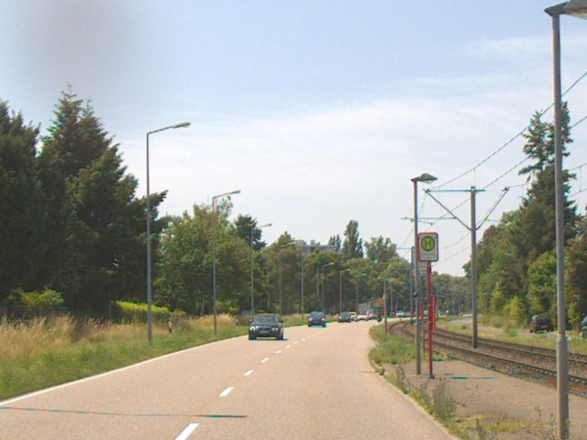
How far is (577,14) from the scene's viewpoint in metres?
14.1

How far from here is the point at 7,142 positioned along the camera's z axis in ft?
192

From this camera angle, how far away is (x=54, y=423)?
1838 cm

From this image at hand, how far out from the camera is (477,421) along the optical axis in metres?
17.2

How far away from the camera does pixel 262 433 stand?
17.2m

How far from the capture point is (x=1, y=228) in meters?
57.3

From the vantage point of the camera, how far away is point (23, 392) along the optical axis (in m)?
24.9

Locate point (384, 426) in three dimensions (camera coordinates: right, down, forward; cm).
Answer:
(126, 274, 1834)

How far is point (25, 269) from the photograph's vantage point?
6104cm

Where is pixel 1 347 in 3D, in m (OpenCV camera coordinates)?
(-8.53, 3.57, 38.85)

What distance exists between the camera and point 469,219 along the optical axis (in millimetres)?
63194
